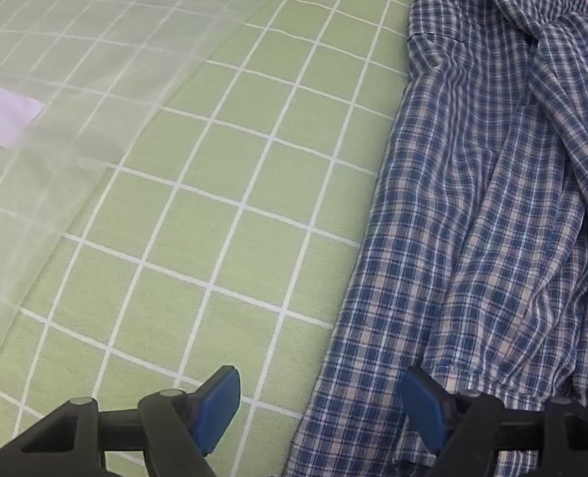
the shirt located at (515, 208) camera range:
20 centimeters
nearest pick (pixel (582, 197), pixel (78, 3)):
pixel (582, 197)
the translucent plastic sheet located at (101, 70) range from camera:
24 centimeters
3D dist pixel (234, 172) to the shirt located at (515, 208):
16 centimeters
